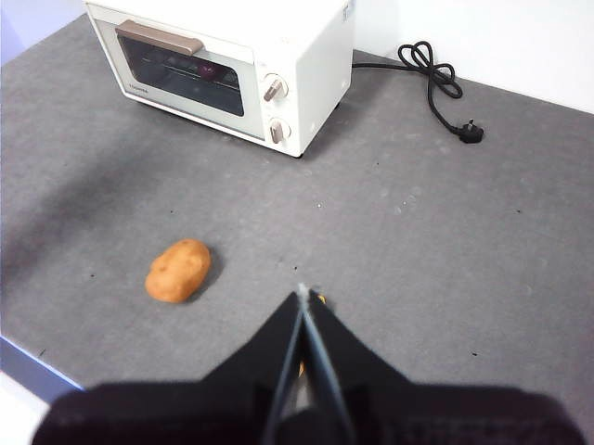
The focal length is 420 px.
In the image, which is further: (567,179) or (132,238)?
(567,179)

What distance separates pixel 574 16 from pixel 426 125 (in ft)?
0.905

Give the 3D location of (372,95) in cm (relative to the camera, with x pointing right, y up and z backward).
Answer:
(13.0, 24.1, -79.9)

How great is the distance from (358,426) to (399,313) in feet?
1.634

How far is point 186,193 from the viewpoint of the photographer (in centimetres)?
65.8

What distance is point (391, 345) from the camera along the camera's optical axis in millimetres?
517

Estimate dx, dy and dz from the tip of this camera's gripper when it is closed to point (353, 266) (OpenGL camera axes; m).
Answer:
(0.068, -0.038, -0.448)

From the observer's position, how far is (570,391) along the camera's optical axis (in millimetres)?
483

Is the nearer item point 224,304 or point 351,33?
point 224,304

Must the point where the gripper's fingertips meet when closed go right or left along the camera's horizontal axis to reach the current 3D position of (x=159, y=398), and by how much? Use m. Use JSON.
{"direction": "left", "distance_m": 0.019}

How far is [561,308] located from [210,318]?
454 millimetres

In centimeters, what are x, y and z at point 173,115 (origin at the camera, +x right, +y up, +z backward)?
(-23.9, 19.3, -76.4)

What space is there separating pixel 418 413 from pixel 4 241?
709mm

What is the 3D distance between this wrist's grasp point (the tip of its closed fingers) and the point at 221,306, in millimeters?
436

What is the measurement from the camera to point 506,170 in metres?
0.683

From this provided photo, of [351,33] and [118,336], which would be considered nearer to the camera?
[118,336]

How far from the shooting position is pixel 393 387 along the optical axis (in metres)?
0.059

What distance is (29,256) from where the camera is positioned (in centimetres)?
59.0

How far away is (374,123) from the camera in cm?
75.1

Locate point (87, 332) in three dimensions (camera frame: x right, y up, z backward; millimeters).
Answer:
(-271, -140, -526)

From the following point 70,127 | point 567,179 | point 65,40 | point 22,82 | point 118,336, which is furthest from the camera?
point 65,40

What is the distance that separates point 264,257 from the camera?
59.1 centimetres

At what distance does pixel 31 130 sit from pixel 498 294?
80.5 centimetres

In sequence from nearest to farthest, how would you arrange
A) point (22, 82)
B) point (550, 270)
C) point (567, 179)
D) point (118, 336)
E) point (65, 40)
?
point (118, 336) < point (550, 270) < point (567, 179) < point (22, 82) < point (65, 40)

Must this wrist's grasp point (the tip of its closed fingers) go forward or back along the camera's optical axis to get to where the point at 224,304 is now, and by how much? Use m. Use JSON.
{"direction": "forward", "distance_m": 0.415}

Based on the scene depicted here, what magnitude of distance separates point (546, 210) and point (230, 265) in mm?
477

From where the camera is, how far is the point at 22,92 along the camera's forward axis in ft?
2.640
